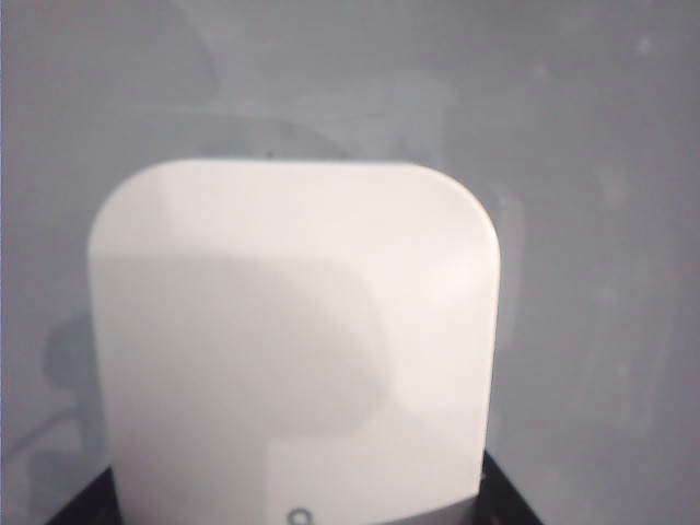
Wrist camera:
How much distance separates the camera from pixel (226, 18), in cm? Roughly is fine.
=> Around 16 centimeters
Let me know the depth of pixel (137, 284). Give it in cm. Roughly is fine.
=> Around 7 centimeters
Need to know how much deeper pixel (551, 502) is than pixel (485, 475). Give it in cm. Roughly is fine.
=> Around 12 centimeters
Depth estimate for pixel (294, 354), please. Give it in cm. Roughly is fine.
=> Around 8 centimeters
